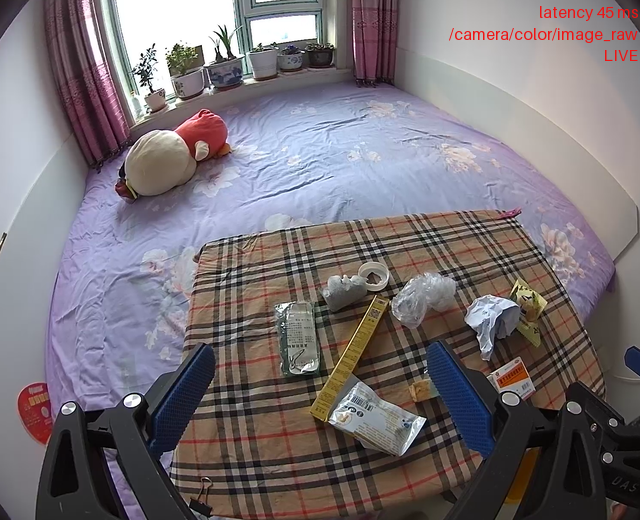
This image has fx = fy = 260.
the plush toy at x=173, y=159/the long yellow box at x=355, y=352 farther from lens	the plush toy
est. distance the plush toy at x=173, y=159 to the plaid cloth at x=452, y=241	95.4 centimeters
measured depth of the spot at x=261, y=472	18.6 centimeters
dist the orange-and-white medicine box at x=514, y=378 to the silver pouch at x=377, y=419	16.2 centimeters
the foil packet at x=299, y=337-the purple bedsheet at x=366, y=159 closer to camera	the foil packet
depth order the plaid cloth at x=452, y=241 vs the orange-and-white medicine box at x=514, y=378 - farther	the plaid cloth
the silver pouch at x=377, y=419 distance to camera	20.6 centimeters
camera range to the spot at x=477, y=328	25.0 centimeters
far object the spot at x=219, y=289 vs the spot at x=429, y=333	the spot at x=219, y=289
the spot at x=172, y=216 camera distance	81.6 centimeters
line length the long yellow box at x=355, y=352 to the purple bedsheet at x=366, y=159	87.8 centimeters
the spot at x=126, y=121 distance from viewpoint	110.3 centimeters
